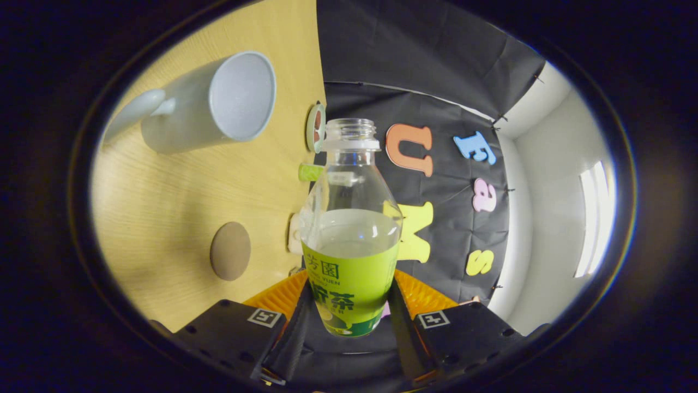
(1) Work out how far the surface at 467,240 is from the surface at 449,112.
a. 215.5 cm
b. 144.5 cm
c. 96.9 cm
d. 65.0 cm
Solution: c
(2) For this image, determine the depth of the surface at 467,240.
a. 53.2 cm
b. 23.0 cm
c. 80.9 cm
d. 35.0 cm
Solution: c
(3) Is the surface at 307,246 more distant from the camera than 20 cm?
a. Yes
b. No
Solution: b
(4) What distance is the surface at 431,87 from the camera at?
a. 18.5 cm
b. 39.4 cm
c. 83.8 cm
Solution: c
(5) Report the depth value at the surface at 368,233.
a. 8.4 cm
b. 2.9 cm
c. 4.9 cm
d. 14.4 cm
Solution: a
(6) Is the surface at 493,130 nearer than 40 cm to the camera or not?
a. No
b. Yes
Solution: a
